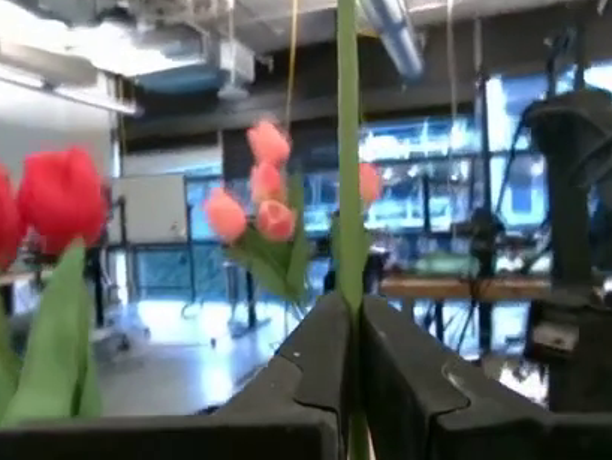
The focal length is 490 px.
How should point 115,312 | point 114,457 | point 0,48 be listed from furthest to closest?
point 115,312, point 0,48, point 114,457

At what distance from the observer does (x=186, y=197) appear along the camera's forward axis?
5.23 metres

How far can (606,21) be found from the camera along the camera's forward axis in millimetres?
4334

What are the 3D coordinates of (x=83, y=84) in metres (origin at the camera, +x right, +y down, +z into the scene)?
(-2.222, -1.446, 4.823)

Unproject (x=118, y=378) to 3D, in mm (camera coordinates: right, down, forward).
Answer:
(-1415, 1120, 3647)

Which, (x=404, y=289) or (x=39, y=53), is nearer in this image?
(x=404, y=289)

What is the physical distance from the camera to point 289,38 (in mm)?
4739

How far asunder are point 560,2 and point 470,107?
120.8cm

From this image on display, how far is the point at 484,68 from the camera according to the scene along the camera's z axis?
4.65m

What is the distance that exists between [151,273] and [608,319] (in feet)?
17.83

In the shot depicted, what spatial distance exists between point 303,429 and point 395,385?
4.0 centimetres

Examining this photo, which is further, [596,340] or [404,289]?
[404,289]

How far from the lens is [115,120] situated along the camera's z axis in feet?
17.54

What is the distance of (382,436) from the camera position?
0.266 feet

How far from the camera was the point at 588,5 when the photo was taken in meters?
4.38

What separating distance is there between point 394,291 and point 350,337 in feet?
6.30

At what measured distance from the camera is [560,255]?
0.57m

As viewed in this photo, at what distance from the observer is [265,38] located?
472.1 centimetres

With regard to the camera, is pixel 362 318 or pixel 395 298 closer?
pixel 362 318

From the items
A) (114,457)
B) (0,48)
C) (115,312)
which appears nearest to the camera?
(114,457)

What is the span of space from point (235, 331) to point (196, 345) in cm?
41.7

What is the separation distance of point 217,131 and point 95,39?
4.732 feet

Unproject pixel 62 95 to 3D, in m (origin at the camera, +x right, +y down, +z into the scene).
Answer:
(-2.365, -1.305, 4.690)
